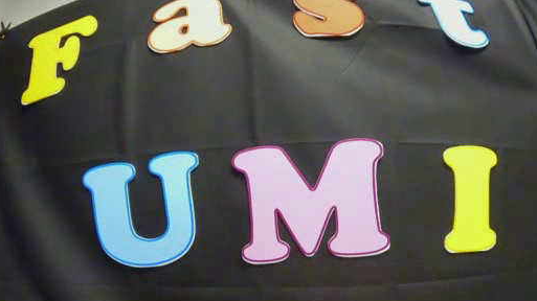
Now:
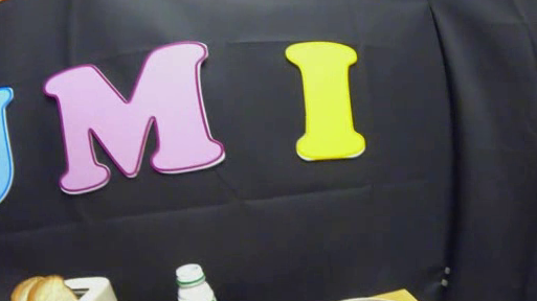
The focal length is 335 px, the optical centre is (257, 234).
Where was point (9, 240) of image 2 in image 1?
[178, 293]
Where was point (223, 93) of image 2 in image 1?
[392, 189]
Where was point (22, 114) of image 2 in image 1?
[202, 178]
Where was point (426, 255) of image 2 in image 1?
out of view
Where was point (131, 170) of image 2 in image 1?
[309, 251]
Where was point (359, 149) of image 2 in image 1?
[491, 244]
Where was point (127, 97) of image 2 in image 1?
[312, 185]
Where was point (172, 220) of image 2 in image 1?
[335, 294]
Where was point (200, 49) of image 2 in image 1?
[377, 148]
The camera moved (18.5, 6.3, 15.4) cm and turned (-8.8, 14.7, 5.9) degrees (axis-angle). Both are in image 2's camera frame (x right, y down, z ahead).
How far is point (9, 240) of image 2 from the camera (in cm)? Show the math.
In image 1: (178, 293)
Lens distortion: too large to triangulate
Estimated depth ≈ 63.0 cm
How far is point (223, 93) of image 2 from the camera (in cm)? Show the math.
In image 1: (392, 189)
Lens distortion: too large to triangulate
Estimated depth ≈ 65.5 cm
